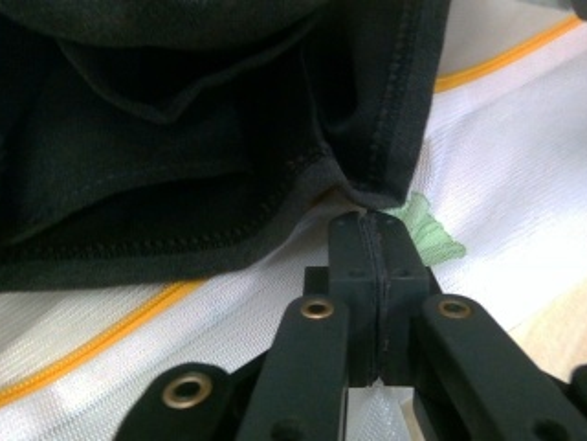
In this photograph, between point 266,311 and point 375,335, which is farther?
point 266,311

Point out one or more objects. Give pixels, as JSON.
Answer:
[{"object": "black garment", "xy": [164, 138]}]

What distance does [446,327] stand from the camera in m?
0.065

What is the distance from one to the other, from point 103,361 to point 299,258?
7.0 cm

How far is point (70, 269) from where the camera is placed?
0.119 meters

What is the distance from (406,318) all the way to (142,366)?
83 millimetres

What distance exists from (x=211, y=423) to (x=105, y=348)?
82 millimetres

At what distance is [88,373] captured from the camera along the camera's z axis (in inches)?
4.61

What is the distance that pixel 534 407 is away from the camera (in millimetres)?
49

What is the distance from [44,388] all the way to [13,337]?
20 mm

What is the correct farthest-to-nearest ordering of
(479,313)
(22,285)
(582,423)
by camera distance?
1. (22,285)
2. (479,313)
3. (582,423)

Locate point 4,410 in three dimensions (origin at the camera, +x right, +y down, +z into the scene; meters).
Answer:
(-0.075, 0.050, 0.109)

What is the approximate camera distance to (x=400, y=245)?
0.092m

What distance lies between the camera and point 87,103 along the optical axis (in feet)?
0.483

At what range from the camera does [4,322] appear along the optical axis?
123mm

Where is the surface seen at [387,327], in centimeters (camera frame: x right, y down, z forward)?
(1.9, 2.2, 8.0)

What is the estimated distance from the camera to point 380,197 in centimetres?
13.0

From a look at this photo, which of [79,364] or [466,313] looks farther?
[79,364]
